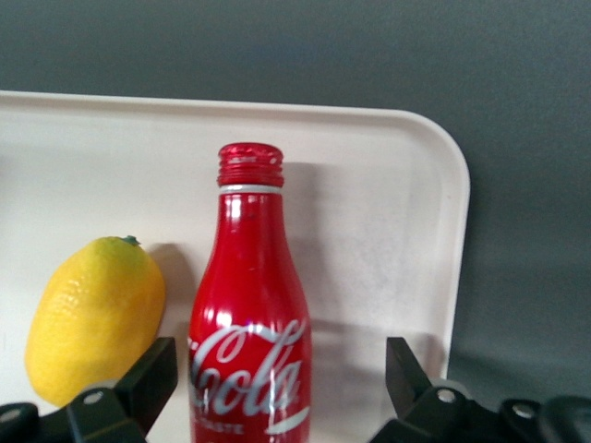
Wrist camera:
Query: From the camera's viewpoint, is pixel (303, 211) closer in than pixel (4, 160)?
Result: Yes
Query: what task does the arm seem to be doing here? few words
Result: Picking items from a tray
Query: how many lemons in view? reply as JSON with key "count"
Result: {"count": 1}
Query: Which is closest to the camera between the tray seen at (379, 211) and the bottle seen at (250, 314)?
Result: The bottle
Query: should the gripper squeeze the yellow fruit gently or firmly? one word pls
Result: Gently
